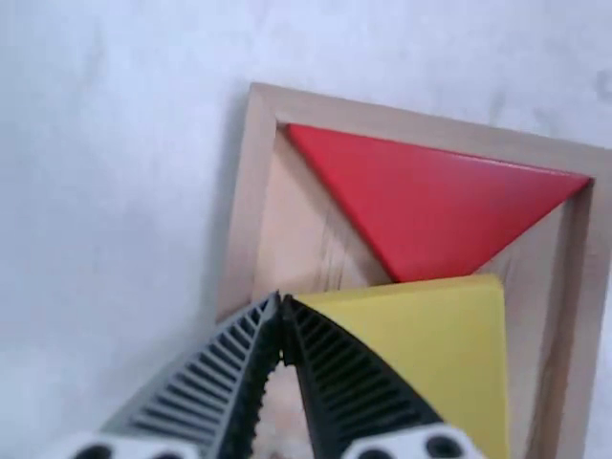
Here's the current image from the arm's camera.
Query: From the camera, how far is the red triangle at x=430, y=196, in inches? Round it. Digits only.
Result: 5
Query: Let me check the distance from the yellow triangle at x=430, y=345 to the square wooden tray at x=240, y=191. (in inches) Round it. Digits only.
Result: 3
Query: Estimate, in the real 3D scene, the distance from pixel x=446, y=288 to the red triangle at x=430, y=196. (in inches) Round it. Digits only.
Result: 1
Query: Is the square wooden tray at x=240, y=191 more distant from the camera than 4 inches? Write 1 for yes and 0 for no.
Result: 1
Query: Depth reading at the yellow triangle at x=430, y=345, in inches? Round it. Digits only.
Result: 5
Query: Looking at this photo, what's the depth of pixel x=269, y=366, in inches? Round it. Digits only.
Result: 4
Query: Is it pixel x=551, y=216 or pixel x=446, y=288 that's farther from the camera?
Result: pixel x=551, y=216
